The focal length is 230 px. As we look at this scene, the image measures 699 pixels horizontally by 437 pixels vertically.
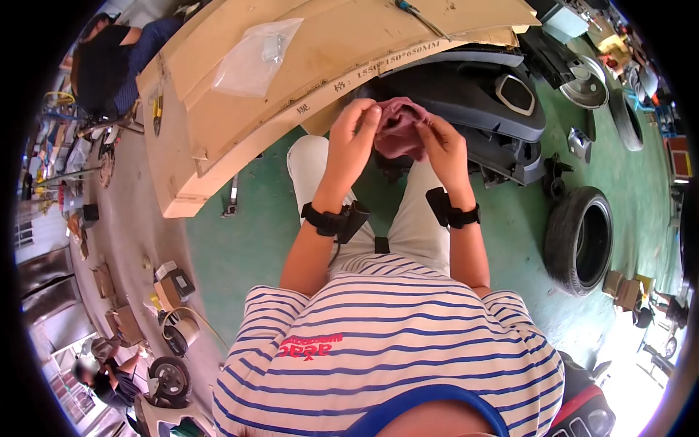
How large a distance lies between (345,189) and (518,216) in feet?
3.384

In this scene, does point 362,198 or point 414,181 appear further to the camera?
point 362,198

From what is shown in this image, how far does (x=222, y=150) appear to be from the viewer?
0.450 metres

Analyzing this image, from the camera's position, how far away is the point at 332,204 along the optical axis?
0.992 ft

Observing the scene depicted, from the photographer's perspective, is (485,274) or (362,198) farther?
(362,198)

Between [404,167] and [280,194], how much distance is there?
546 mm

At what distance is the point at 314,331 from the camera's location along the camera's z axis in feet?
0.644

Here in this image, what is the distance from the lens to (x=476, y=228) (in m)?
0.339

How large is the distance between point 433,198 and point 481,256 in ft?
0.441

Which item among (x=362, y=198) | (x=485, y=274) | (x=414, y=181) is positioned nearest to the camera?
(x=485, y=274)

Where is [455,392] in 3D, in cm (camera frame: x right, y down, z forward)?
(7.6, 12.2, 12.9)

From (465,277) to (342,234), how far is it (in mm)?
229

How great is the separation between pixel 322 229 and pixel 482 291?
0.306m

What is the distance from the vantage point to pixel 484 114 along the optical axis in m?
0.587

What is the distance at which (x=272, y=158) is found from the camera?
91.9 cm

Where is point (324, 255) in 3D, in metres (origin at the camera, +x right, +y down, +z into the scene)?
(-0.050, 0.034, 0.352)

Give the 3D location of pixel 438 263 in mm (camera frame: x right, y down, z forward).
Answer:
(194, 69, 504)

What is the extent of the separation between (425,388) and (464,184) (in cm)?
27.3

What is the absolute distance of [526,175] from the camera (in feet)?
2.289

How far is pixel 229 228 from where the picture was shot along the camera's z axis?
966mm

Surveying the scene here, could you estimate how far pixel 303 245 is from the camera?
0.338 metres

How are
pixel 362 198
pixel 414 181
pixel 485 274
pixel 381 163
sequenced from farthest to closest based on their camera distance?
1. pixel 362 198
2. pixel 381 163
3. pixel 414 181
4. pixel 485 274
